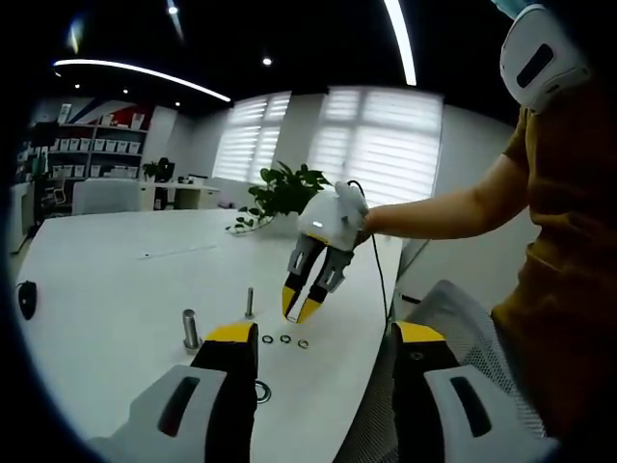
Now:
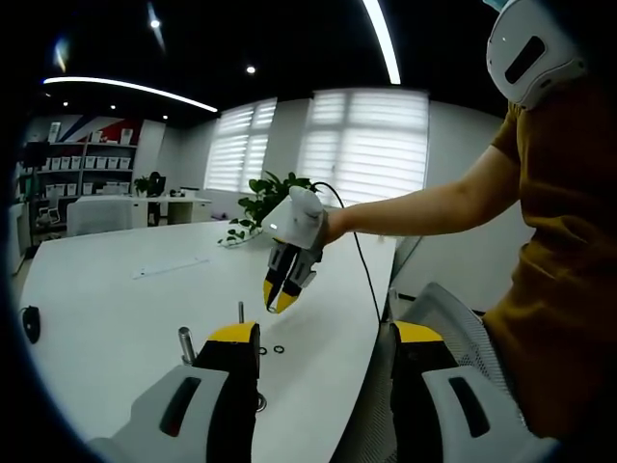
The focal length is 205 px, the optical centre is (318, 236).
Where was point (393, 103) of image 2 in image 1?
[408, 104]
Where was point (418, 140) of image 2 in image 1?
[430, 142]
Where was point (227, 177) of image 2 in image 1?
[236, 167]
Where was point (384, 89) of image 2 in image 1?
[399, 89]
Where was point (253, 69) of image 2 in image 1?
[269, 62]
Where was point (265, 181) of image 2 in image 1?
[277, 171]
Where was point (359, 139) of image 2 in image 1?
[371, 137]
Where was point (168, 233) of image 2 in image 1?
[174, 218]
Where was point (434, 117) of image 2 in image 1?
[447, 120]
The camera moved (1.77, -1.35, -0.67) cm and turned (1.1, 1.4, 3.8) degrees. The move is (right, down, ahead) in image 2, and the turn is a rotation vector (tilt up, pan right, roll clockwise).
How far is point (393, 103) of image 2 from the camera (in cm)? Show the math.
Same point in image 1: (408, 104)
Lens distortion: too large to triangulate
Depth by eye ≈ 214.8 cm
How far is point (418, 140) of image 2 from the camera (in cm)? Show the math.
Same point in image 1: (430, 142)
Lens distortion: too large to triangulate
Depth by eye ≈ 209.4 cm
